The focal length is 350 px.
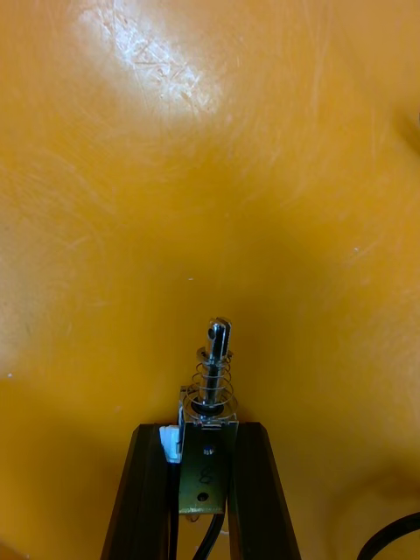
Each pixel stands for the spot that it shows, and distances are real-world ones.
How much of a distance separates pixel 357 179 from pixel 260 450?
0.07 m

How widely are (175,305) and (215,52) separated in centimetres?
6.0

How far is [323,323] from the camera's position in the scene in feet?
0.30

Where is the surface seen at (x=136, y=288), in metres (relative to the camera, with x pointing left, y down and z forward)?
(0.017, 0.004, 0.089)

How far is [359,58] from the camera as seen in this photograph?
0.08 m

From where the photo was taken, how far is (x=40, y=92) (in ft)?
0.26

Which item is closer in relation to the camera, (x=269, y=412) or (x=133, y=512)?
(x=133, y=512)

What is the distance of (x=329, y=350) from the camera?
0.304 feet

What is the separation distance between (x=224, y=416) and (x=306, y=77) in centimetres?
8.3

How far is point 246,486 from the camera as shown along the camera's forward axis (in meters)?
0.08

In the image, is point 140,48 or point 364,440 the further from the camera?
point 364,440

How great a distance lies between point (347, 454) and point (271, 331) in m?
0.05

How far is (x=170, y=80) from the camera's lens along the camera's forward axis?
0.254 ft

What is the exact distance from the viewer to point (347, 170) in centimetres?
8.2

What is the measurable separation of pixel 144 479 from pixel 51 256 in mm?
58

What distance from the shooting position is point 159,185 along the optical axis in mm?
83

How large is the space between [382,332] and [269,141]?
0.190 ft

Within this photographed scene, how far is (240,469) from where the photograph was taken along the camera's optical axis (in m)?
0.08

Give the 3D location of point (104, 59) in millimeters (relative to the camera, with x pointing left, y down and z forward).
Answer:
(22, -48, 77)

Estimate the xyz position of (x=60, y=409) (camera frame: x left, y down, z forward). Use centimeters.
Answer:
(4.1, 4.0, 9.8)

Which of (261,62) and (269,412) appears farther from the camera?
(269,412)
